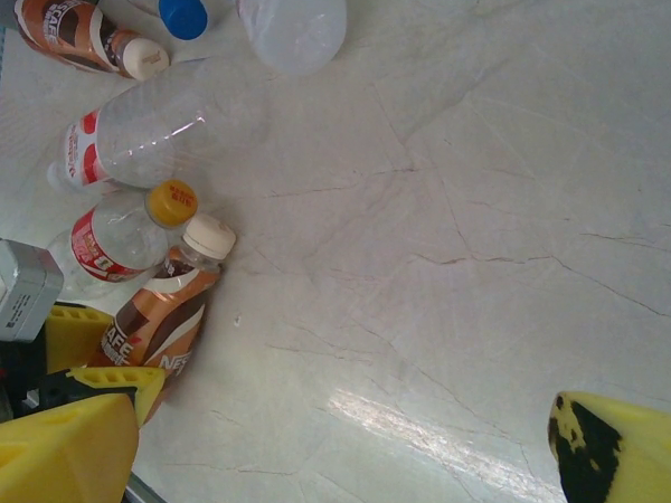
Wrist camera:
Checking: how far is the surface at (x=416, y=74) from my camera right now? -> I'd estimate 236 mm.
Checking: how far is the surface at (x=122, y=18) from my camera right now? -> I'd estimate 407 mm.
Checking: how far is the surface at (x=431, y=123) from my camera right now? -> I'd estimate 231 mm.
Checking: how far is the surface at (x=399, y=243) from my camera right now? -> I'd estimate 239 mm.
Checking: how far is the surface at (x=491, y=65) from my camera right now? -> I'd estimate 213 mm.
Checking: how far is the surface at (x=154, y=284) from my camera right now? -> I'd estimate 296 mm.
